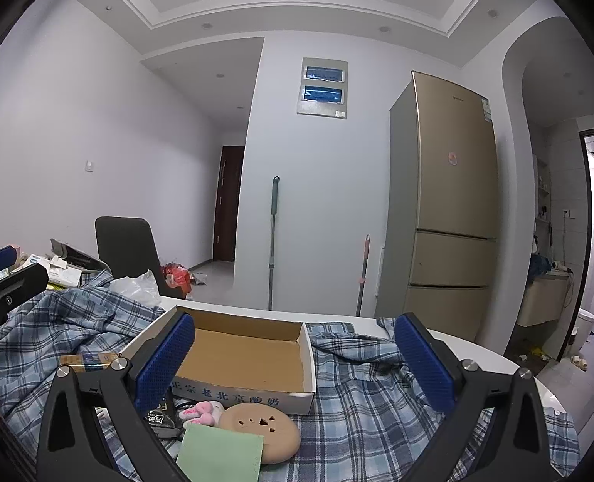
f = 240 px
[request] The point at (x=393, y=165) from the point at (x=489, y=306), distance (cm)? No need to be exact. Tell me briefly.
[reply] The distance separating the point at (x=393, y=165) and the point at (x=489, y=306) is roughly 109 centimetres.
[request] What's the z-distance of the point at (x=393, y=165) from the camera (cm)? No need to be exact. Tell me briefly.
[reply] The distance from the camera to the point at (x=393, y=165) is 133 centimetres.
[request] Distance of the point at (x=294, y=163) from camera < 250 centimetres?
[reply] yep
